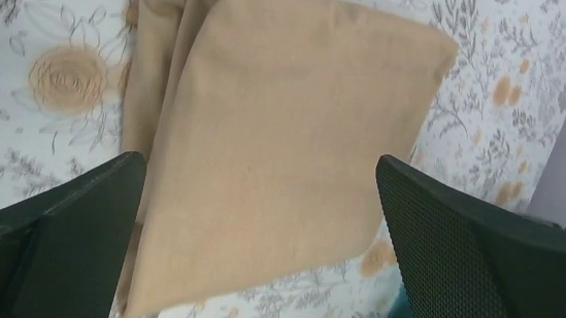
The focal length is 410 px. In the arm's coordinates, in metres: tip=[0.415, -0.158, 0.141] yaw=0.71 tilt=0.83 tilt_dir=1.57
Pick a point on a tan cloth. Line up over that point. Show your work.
Tan cloth: pixel (274, 87)
Spot straight below the gripper: (146, 98)
Offset right in the picture ≈ 0.076 m
Offset up in the picture ≈ 0.002 m
Picture right, in the arm's axes = (cos(yaw), sin(yaw)) = (cos(0.71), sin(0.71)) = (0.758, 0.652)
Picture up, in the arm's axes = (-sin(yaw), cos(yaw)) = (-0.652, 0.758)
Move = offset right * picture right + offset up * picture up = 0.076 * (0.758, 0.652) + 0.002 * (-0.652, 0.758) = (0.056, 0.051) m
New position = tip + move = (0.415, -0.158) + (0.056, 0.051) = (0.471, -0.107) m
Distance to move = sqrt(0.056^2 + 0.051^2) = 0.076 m
Already lined up (within 0.02 m)? 0.076 >= 0.02, so no
